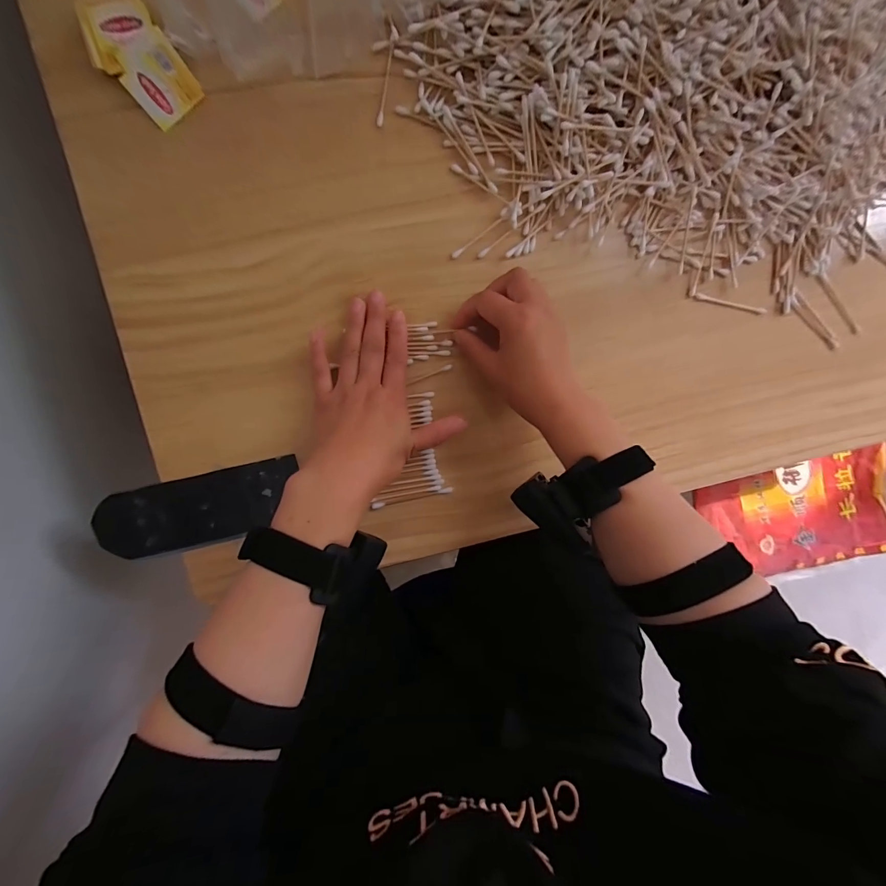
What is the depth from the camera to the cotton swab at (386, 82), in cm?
31.2
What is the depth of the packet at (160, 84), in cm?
29.5
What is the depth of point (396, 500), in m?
0.342
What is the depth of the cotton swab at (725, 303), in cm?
36.3
